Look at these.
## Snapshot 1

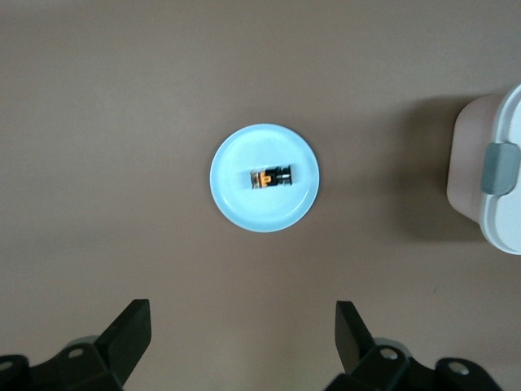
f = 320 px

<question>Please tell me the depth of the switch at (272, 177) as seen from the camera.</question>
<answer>51.2 cm</answer>
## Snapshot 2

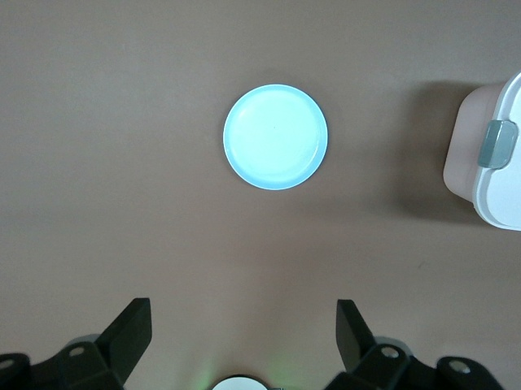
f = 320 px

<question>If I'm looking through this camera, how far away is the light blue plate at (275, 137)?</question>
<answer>56.7 cm</answer>
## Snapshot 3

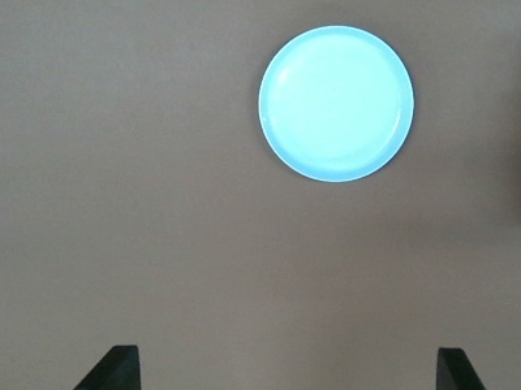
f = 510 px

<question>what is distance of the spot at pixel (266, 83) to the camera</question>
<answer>60.0 cm</answer>
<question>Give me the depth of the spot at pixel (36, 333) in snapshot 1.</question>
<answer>62.8 cm</answer>
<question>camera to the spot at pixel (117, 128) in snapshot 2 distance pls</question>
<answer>56.9 cm</answer>
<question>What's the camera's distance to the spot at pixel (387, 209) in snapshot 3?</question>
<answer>63.0 cm</answer>
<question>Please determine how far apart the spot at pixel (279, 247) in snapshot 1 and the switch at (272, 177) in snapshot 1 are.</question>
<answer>14.2 cm</answer>
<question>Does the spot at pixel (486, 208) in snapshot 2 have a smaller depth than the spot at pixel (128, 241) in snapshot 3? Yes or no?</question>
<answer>yes</answer>
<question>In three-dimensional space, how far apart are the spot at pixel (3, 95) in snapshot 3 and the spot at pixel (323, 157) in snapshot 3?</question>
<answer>40.1 cm</answer>
